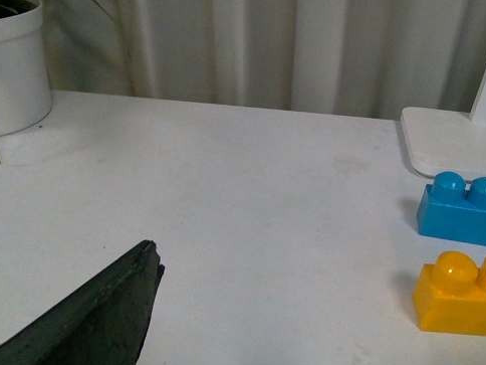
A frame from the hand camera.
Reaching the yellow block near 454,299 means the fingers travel 10 centimeters to the right, 13 centimeters down and 11 centimeters forward.
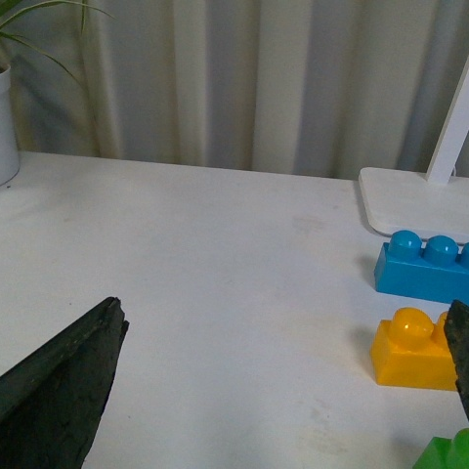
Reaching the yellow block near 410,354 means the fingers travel 10 centimeters to the right, 13 centimeters down and 11 centimeters forward.
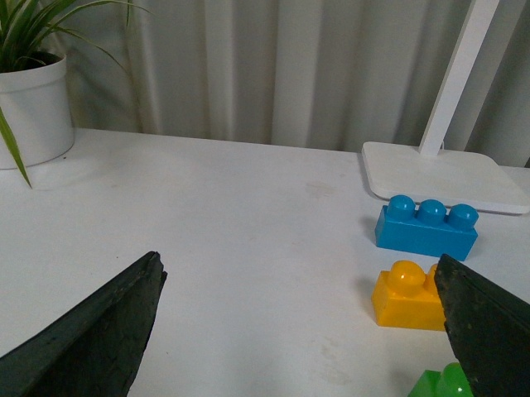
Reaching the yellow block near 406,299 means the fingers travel 10 centimeters to the right, 13 centimeters down and 11 centimeters forward.
